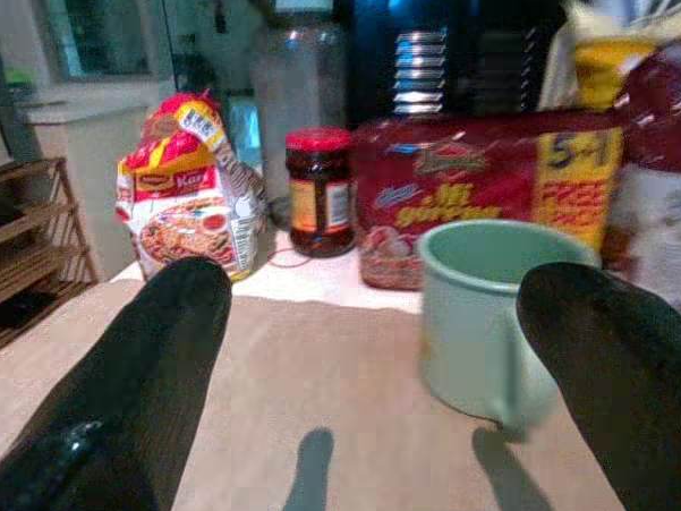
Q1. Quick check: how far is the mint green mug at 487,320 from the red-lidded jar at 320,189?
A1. 212 mm.

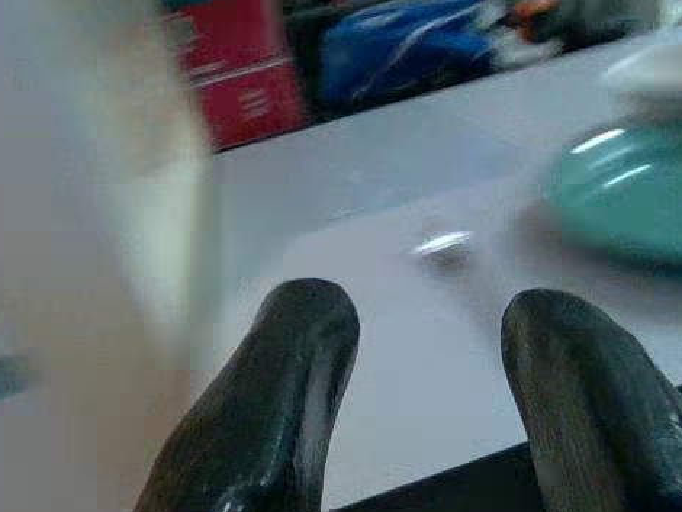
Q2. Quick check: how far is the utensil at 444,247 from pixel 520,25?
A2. 707 mm.

